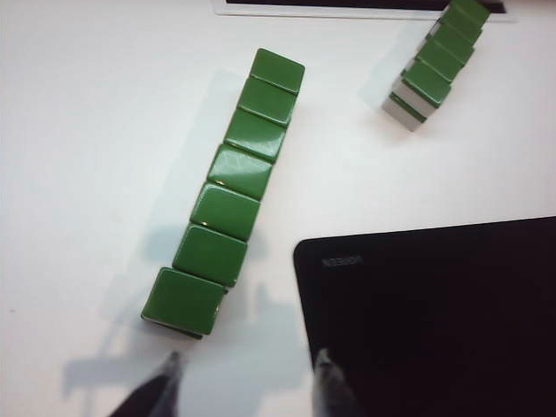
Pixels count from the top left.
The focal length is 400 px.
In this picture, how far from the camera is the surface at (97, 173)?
The distance between the lens and the surface at (97, 173) is 31 cm.
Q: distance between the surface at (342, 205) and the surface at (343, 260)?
Measured point to point, the surface at (342, 205) and the surface at (343, 260) are 5 cm apart.
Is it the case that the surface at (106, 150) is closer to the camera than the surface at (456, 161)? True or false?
True
